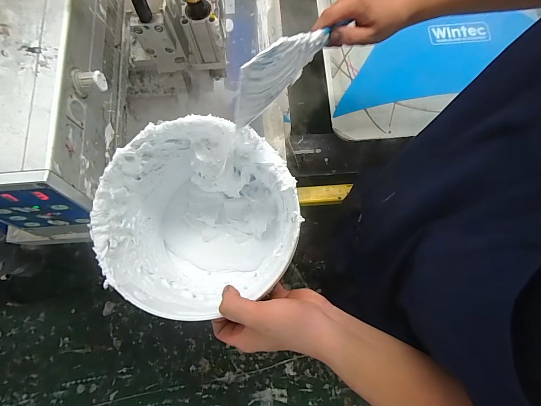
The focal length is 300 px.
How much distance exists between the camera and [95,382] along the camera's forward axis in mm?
1249

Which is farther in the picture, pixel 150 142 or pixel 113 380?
pixel 113 380

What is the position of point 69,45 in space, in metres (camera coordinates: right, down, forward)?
(-0.209, -0.164, 0.309)

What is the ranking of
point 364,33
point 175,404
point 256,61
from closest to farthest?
point 256,61
point 364,33
point 175,404

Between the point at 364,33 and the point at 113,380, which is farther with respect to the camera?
the point at 113,380

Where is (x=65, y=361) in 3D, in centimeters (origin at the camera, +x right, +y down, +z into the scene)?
(-88.0, 68.0, 127.3)

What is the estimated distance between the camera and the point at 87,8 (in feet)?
1.136

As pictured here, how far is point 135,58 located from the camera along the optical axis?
445 mm

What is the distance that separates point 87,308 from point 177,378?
1.679 ft

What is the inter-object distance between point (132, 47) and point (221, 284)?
1.278 feet

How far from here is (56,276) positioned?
1363mm

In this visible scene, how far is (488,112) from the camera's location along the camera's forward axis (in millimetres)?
215

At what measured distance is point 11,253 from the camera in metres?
0.602

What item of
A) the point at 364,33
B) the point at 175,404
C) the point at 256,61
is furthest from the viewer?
the point at 175,404

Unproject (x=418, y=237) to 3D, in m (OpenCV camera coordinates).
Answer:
(0.132, 0.031, 0.264)

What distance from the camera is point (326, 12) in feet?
1.278

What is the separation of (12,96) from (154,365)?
1.275 m

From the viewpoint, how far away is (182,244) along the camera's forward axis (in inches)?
19.00

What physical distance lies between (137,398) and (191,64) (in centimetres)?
135.6

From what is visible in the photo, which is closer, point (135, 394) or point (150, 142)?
point (150, 142)

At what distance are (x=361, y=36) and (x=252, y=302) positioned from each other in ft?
1.226

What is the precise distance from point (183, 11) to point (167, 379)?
52.99 inches

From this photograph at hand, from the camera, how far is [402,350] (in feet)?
0.945
